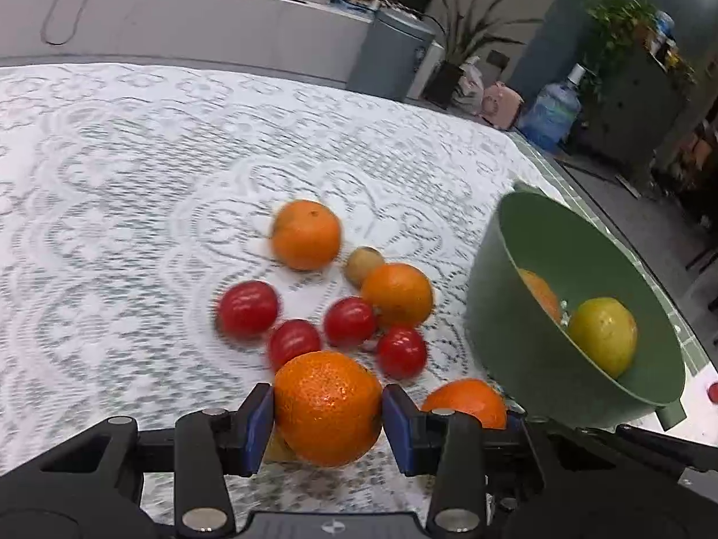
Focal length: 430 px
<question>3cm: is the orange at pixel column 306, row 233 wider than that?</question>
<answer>Yes.</answer>
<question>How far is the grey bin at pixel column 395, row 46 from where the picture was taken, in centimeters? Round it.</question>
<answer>145</answer>
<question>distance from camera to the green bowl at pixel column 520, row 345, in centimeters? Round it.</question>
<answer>23</answer>
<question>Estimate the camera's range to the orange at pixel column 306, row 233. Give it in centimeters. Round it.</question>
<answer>26</answer>
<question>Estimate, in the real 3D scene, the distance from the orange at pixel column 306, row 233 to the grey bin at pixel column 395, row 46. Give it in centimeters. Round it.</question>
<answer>151</answer>
